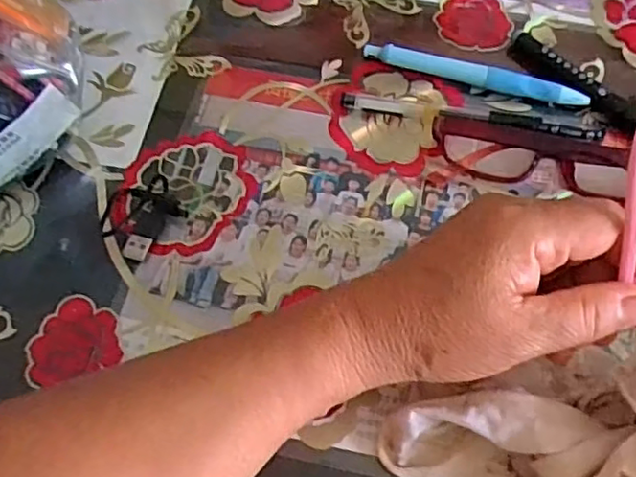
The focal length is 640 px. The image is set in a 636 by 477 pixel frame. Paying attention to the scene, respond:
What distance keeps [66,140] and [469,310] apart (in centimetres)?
24.3

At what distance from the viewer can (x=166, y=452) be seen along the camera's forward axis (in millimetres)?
224

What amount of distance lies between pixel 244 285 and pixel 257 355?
82mm

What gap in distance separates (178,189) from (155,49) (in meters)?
0.101

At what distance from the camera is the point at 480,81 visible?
0.366 metres

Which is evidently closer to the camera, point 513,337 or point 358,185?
point 513,337

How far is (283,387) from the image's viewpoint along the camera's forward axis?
23.7 cm

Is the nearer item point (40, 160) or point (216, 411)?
point (216, 411)

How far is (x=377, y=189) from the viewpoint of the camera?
0.347 m

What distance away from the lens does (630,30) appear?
1.281ft

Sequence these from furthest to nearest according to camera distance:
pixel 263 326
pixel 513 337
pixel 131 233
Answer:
pixel 131 233
pixel 263 326
pixel 513 337

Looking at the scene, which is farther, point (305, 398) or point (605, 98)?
point (605, 98)

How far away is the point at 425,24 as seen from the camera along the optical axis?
397 mm

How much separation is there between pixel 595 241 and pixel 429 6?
22.9 centimetres

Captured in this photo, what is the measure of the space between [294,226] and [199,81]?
0.368 ft

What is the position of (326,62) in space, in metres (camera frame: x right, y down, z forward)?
(0.005, -0.106, 0.383)

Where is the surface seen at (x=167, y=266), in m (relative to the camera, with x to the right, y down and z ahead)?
(-0.077, 0.014, 0.327)

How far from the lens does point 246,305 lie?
0.318 meters

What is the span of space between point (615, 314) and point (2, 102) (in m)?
0.291

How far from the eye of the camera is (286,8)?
0.404 m

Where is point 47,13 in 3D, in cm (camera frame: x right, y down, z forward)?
(-12.9, -10.7, 30.9)

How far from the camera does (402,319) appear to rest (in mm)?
237

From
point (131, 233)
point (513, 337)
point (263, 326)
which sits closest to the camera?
point (513, 337)
